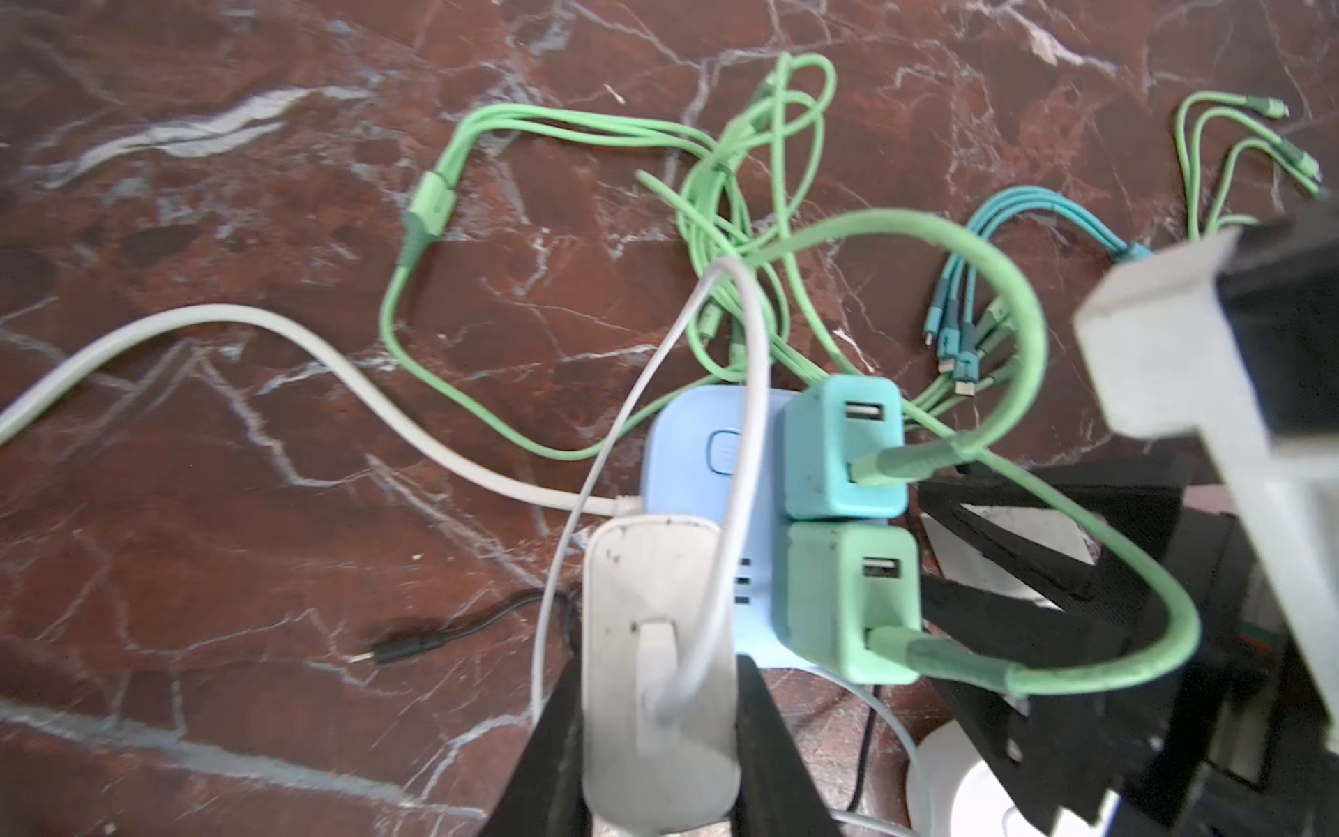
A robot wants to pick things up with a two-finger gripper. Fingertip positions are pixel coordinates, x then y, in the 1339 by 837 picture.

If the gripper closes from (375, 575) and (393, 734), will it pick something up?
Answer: Yes

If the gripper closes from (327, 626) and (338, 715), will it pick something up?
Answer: No

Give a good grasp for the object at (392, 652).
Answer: [[380, 610], [394, 696]]

